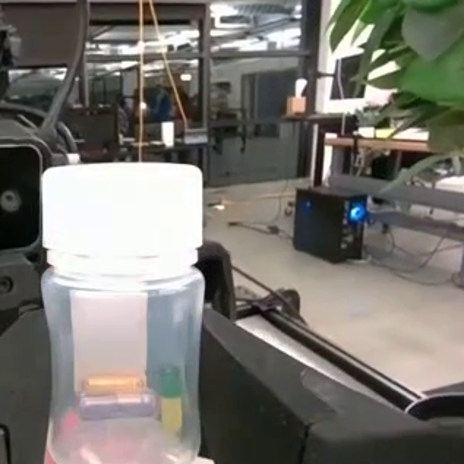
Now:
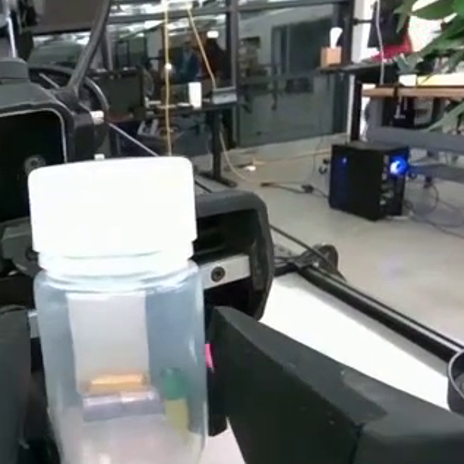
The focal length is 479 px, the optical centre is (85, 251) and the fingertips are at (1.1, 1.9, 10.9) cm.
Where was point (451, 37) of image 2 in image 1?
[402, 106]
